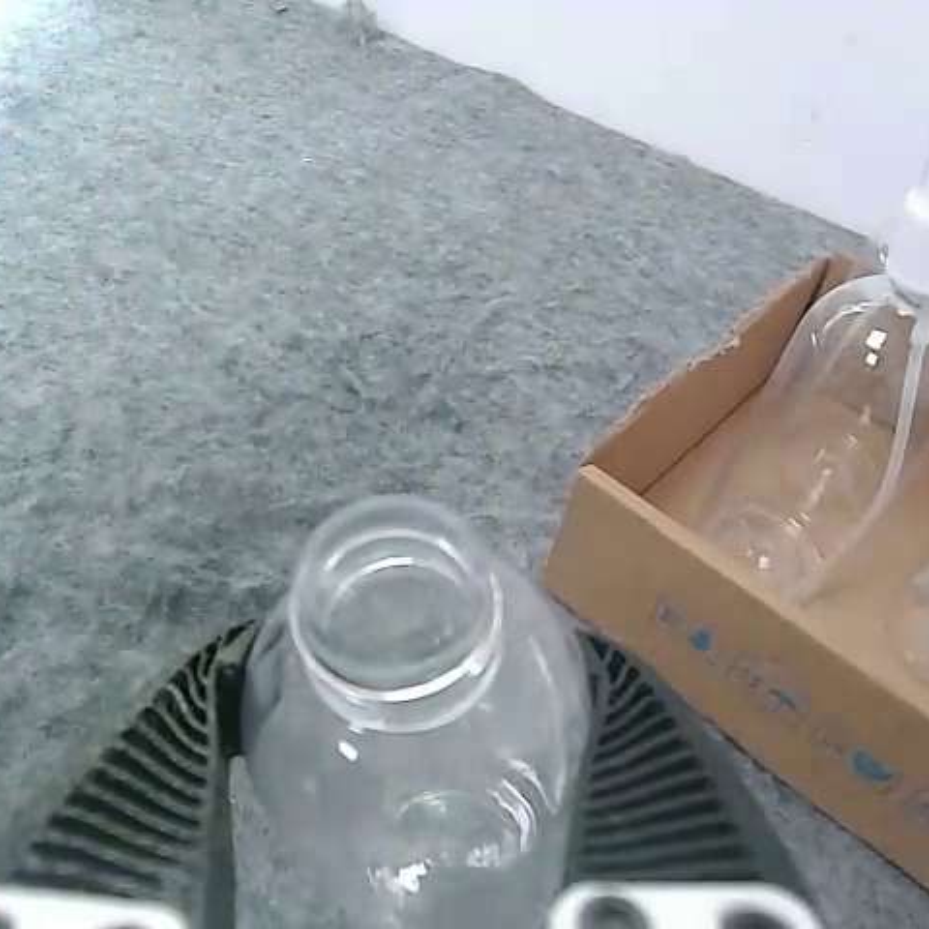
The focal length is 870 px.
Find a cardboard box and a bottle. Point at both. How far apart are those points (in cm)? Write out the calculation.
Cardboard box: at (922, 773), depth: about 19.1 cm
Bottle: at (415, 707), depth: about 11.2 cm
Offset across the image: about 11.6 cm
Depth offset = 19.1 - 11.2 = 7.9 cm
Straight-line distance = sqrt(offset across the image^2 + depth offset^2) = sqrt(11.6^2 + 7.9^2) = 14.0 cm
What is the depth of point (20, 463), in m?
0.270
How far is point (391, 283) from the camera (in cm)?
35.4
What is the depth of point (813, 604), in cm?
26.5
